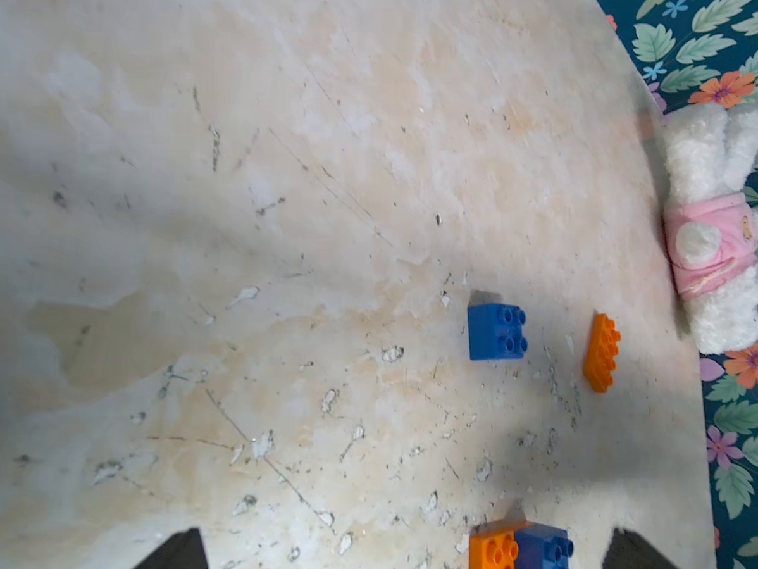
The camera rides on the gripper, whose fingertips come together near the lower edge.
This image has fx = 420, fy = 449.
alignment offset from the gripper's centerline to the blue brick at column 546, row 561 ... Right: 0.077 meters; down: 0.140 meters.
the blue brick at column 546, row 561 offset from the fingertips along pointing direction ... 0.094 meters.
